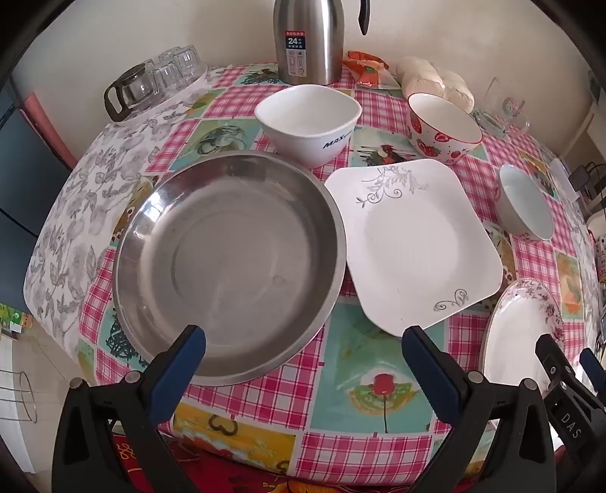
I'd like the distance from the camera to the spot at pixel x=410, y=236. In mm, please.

~215 millimetres

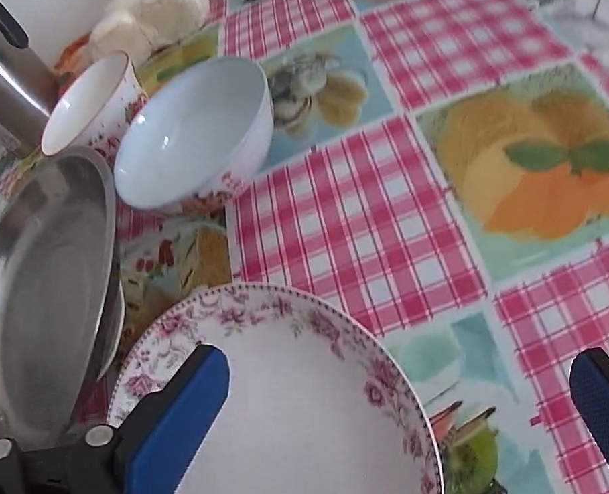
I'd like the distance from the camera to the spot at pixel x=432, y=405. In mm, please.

~165 millimetres

